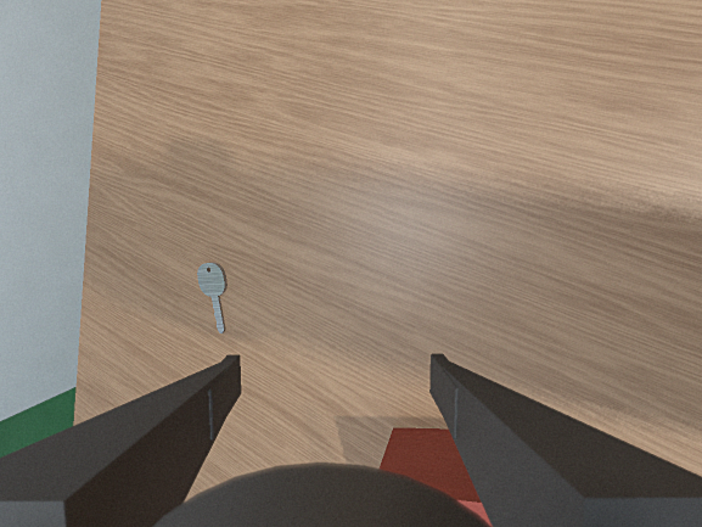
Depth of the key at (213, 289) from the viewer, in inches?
9.5 in
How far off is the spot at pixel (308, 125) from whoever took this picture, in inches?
7.6 in
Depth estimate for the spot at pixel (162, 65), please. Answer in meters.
0.226 m
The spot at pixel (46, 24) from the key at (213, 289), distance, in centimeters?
55.5 cm
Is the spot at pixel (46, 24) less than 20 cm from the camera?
No
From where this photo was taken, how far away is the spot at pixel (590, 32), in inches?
5.5 in
